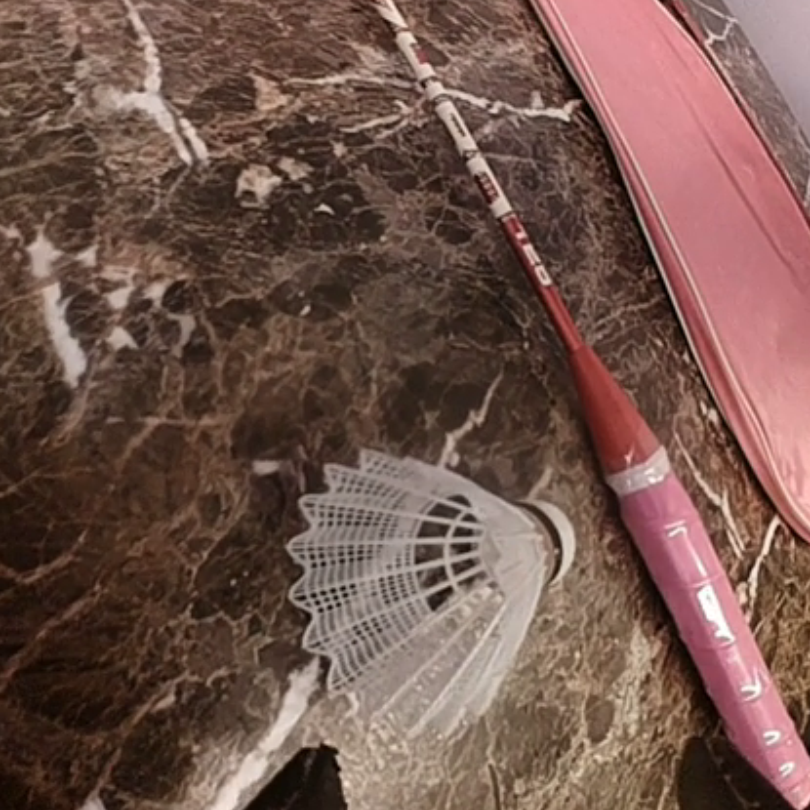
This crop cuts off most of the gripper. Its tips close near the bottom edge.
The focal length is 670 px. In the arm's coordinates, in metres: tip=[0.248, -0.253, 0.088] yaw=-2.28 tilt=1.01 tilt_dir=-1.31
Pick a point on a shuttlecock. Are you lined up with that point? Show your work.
Shuttlecock: pixel (426, 570)
Where the gripper would land if lowered vertically: (304, 730)
Gap right in the image: about 0.035 m
Gap up in the image: about 0.043 m
Image right, in the arm's axes = (cos(yaw), sin(yaw)) = (cos(-2.28), sin(-2.28)) = (-0.651, -0.759)
Image up, in the arm's axes = (-sin(yaw), cos(yaw)) = (0.759, -0.651)
Move = gap right * image right + gap up * image up = 0.035 * (-0.651, -0.759) + 0.043 * (0.759, -0.651) = (0.010, -0.055) m
Target = tip + move = (0.248, -0.253) + (0.010, -0.055) = (0.258, -0.308) m
Distance to move = sqrt(0.010^2 + (-0.055)^2) = 0.056 m
Lined up (within 0.02 m)? 0.056 >= 0.02, so no
